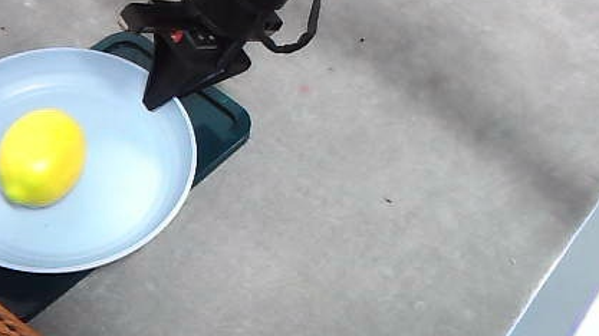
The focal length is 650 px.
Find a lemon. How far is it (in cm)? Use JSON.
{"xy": [39, 161], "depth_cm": 45.4}
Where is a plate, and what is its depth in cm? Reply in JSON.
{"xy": [128, 194], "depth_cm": 49.9}
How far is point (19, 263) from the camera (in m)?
0.443
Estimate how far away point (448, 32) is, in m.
0.634
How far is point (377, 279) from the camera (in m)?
0.484
